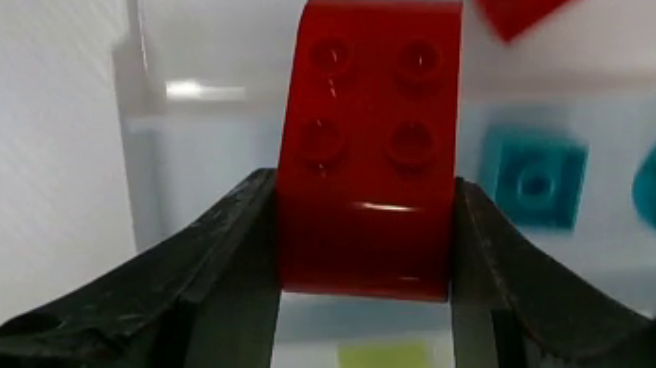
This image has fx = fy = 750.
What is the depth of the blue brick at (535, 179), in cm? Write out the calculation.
True span ≈ 3.5 cm
Endpoints: (481, 170), (581, 187)
Span in the image = √((581 − 481)² + (187 − 170)²) = 101 px
Distance = focal length × true span ÷ span in the image = 750 × 3.5 ÷ 101 = 26.0 cm
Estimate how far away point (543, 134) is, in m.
0.251
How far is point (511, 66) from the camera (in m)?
0.264
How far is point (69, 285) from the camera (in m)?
0.269
